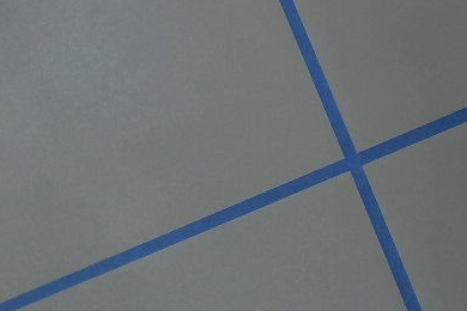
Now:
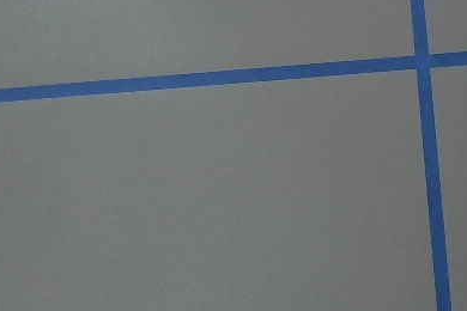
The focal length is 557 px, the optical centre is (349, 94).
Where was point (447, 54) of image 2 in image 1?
[373, 147]
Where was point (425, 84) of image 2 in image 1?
[363, 182]
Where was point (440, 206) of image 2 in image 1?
[412, 291]
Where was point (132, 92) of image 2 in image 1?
[108, 273]
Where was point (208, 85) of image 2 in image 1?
[171, 245]
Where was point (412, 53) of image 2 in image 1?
[341, 156]
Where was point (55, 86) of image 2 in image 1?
[42, 288]
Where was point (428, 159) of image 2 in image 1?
[387, 251]
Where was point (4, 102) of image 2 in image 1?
out of view
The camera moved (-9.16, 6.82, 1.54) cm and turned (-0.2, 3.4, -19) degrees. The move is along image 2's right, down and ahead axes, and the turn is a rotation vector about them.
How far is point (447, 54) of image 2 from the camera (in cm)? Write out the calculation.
Same point in image 1: (373, 147)
Lens distortion: small
Corrected for the turn = (373, 147) rotated by (0.2, -3.4, 19) degrees = (322, 145)
Shift in x = 322 - 447 = -125 px
Pixels from centre = 322 - 349 = -27 px
Depth = (focal length * move right - pixels from centre * move ahead) / shift = (557 * (-9.16) - (-27) * 1.54) / (-125) = (-5102.12 - (-41.58)) / (-125) = -5060.54 / (-125) = 40.5 cm
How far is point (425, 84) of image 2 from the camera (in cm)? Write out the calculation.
Same point in image 1: (363, 182)
Lens distortion: small
Corrected for the turn = (363, 182) rotated by (0.2, -3.4, 19) degrees = (301, 175)
Shift in x = 301 - 425 = -124 px
Pixels from centre = 301 - 349 = -48 px
Depth = (focal length * move right - pixels from centre * move ahead) / shift = (557 * (-9.16) - (-48) * 1.54) / (-124) = (-5102.12 - (-73.92)) / (-124) = -5028.2 / (-124) = 40.5 cm
